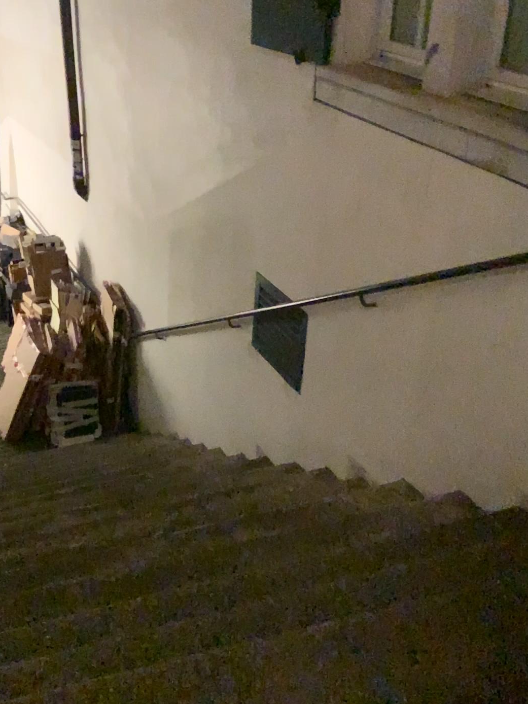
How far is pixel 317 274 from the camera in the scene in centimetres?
385

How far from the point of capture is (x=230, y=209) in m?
4.62

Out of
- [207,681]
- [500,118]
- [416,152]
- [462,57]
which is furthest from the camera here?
[416,152]

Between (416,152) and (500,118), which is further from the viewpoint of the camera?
(416,152)

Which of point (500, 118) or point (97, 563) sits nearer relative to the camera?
point (500, 118)

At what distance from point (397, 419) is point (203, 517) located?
2.98 ft

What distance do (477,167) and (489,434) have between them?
94 cm

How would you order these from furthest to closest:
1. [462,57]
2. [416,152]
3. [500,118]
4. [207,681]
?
1. [416,152]
2. [462,57]
3. [500,118]
4. [207,681]

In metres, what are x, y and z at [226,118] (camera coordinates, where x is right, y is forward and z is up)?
(-0.21, 4.48, 1.32)

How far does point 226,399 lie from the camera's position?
4991 mm

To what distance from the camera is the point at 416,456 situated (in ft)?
11.0

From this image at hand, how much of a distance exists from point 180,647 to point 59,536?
1.56 meters

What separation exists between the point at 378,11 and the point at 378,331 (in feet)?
4.40

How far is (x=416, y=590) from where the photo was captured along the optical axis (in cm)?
214

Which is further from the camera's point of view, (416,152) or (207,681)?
(416,152)

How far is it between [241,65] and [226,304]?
140 centimetres

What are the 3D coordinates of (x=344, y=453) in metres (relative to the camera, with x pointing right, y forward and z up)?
(0.38, 3.89, -0.48)

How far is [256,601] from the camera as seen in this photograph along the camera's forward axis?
7.24 feet

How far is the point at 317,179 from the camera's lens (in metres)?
3.68

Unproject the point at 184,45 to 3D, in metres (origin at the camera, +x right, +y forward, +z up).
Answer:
(-0.47, 4.66, 1.81)

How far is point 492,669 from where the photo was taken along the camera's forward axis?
1743 millimetres

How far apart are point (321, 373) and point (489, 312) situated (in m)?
1.29

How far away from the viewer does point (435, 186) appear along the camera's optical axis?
295 cm
